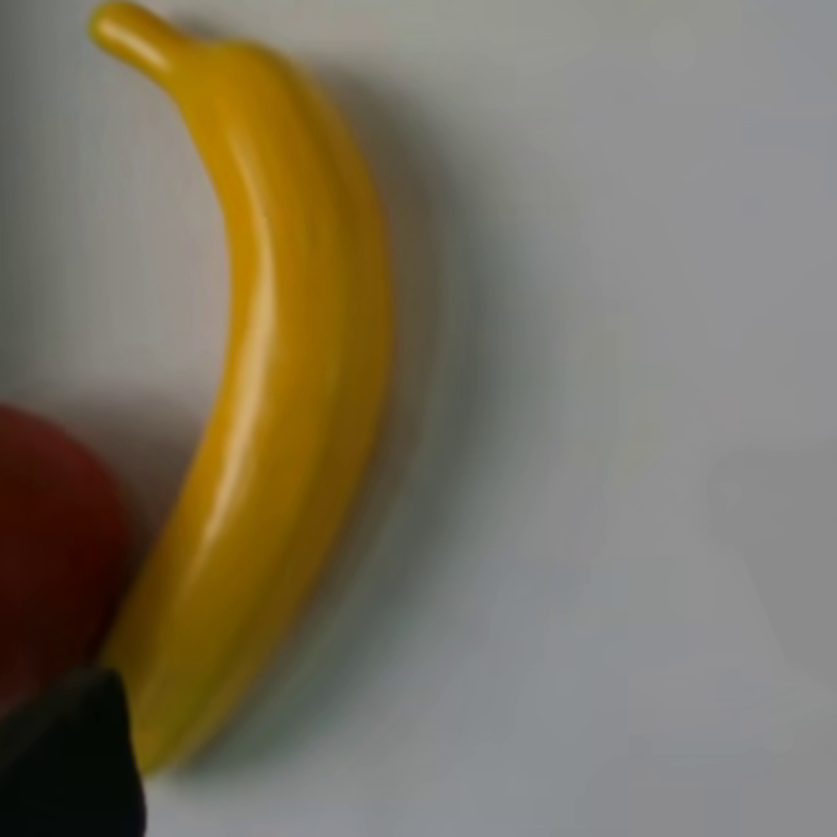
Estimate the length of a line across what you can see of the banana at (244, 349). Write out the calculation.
Actual size: about 15.5 cm
Endpoints: (238, 42), (252, 681)
Apparent size = sqrt((252 - 238)^2 + (681 - 42)^2) = 639 px
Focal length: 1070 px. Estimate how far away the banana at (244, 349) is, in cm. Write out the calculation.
Depth = focal length * actual size / apparent size = 1070 * 15.5 / 639 = 26.0 cm
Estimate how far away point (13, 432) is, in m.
0.26
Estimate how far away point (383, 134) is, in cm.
28.8
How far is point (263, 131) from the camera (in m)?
0.25
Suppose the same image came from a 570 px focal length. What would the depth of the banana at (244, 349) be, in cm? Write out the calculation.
Depth = focal length * actual size / apparent size = 570 * 15.5 / 639 = 13.8 cm
